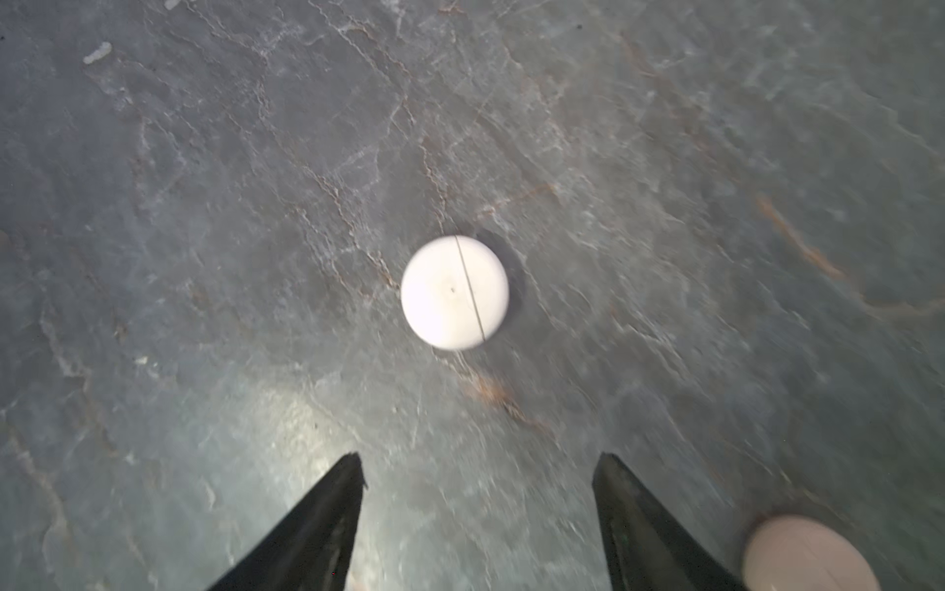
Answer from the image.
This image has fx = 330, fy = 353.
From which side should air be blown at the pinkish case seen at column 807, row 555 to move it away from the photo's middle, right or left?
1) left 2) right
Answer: 1
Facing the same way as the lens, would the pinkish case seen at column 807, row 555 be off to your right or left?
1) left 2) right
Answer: 2
